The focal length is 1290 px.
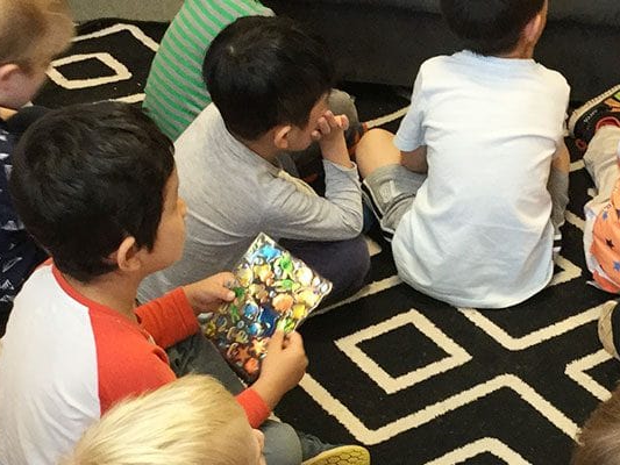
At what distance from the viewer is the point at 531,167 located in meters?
2.13

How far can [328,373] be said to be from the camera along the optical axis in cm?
211

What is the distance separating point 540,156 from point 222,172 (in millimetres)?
538

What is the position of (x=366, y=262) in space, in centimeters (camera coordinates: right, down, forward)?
(10, 5, 223)

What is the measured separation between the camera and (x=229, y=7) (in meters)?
2.30

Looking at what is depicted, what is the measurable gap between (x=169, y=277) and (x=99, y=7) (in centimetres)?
126

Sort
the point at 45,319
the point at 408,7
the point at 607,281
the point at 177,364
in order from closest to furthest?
the point at 45,319, the point at 177,364, the point at 607,281, the point at 408,7

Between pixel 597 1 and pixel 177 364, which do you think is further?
pixel 597 1

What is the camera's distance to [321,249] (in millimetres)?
2181

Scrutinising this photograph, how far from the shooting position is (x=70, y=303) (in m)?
1.56

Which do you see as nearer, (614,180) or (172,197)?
(172,197)

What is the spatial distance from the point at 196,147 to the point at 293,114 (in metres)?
0.18

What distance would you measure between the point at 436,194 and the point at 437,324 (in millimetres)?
223

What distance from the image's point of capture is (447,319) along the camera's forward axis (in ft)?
7.24

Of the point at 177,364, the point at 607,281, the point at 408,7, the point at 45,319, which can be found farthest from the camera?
the point at 408,7

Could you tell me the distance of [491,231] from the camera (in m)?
2.15

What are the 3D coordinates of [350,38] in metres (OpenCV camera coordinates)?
(0.09, -0.41, 2.77)

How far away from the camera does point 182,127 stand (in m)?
2.42

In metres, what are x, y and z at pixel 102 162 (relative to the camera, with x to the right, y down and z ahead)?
(-0.24, -0.08, 1.55)

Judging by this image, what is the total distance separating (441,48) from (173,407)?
1608mm

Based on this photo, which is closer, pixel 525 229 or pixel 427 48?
pixel 525 229

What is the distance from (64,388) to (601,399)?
2.92ft

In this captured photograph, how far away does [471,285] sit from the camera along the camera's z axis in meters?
2.20
